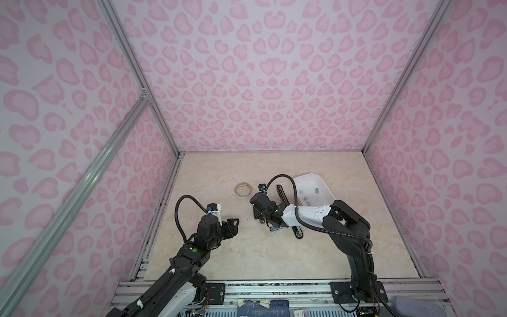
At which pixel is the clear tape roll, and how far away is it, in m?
(242, 189), 1.056 m
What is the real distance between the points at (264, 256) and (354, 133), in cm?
85.9
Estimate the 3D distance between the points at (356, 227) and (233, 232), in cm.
43.4
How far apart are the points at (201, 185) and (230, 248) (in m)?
0.390
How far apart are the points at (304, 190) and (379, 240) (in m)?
0.398
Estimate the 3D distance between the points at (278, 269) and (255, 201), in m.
0.314
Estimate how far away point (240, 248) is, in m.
0.867
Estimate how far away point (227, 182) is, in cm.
109.4
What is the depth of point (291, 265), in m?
0.818
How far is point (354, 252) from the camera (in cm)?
51.0
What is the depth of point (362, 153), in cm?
122.8
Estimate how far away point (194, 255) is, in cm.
59.4
